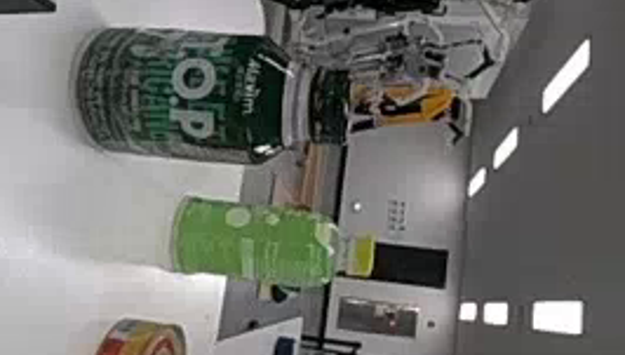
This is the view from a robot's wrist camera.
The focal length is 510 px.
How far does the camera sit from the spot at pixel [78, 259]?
0.261 m

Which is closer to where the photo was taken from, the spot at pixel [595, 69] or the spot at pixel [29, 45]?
the spot at pixel [29, 45]

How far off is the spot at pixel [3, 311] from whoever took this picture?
0.208 m

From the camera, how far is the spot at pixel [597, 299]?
3.901 m

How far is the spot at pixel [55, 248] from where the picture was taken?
0.241 m

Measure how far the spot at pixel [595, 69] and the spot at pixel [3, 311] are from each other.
5.142 m

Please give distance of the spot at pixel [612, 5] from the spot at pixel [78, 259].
5.103 m

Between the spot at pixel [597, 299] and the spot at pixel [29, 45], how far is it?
4.468 m

